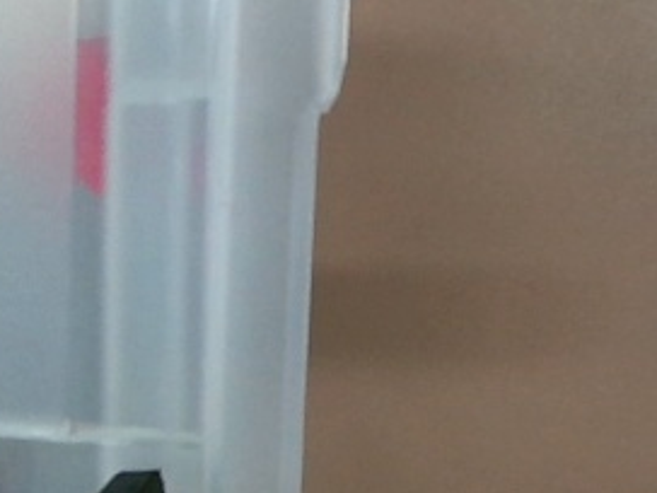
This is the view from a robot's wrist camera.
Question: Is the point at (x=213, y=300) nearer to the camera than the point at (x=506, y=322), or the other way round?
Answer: point at (x=213, y=300)

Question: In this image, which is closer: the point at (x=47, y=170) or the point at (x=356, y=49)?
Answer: point at (x=47, y=170)

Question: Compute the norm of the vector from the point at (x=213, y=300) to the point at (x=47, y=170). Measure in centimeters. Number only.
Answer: 8.3

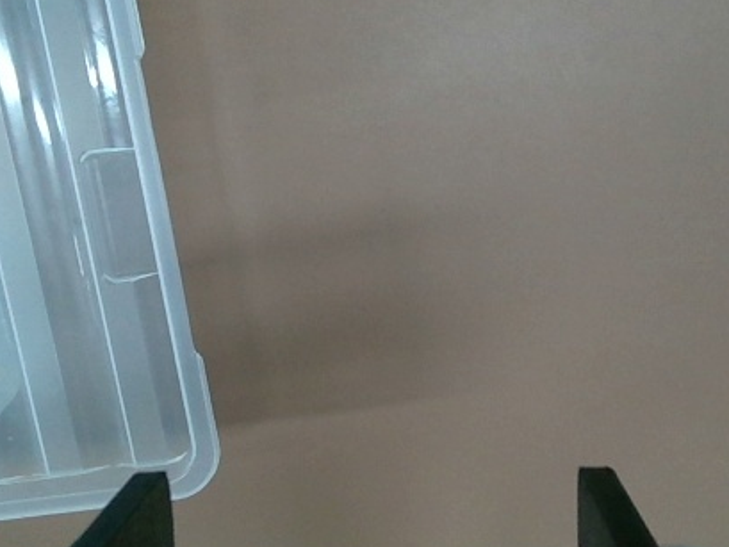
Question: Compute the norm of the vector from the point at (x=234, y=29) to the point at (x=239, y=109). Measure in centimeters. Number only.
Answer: 6.8

